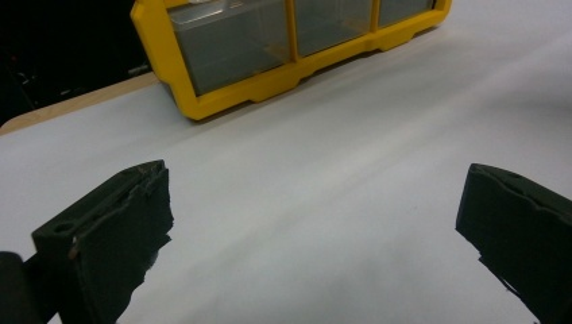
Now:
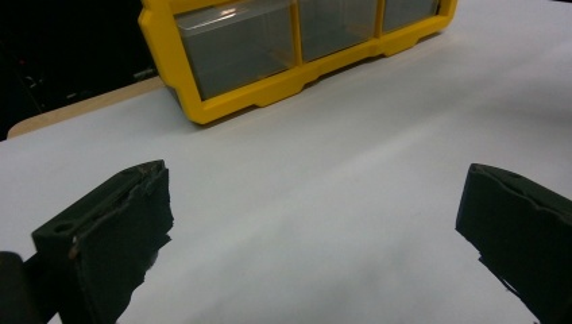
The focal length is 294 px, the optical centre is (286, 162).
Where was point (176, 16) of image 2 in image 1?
[169, 10]
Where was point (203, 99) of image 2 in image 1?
[197, 94]
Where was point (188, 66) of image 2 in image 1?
[182, 61]
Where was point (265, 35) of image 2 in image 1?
[260, 30]
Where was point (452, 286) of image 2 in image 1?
[448, 280]
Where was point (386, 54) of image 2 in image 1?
[382, 49]
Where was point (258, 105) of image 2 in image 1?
[253, 101]
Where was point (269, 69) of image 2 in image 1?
[264, 64]
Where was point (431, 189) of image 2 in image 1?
[426, 184]
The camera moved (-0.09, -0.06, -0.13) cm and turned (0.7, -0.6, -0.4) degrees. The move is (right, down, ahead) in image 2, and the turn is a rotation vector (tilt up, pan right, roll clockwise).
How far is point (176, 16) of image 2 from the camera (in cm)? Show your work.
Match in image 1: (169, 10)
Lens distortion: small
With the camera's turn undone = (169, 10) rotated by (-0.7, 0.6, 0.4) degrees = (174, 14)
Disparity in x = 174 - 176 = -2 px, too small to triangulate
Depth ≈ 23.6 cm
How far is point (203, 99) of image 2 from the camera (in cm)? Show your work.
Match in image 1: (197, 94)
Lens distortion: small
With the camera's turn undone = (197, 94) rotated by (-0.7, 0.6, 0.4) degrees = (201, 97)
Disparity in x = 201 - 203 = -2 px, too small to triangulate
Depth ≈ 29.0 cm
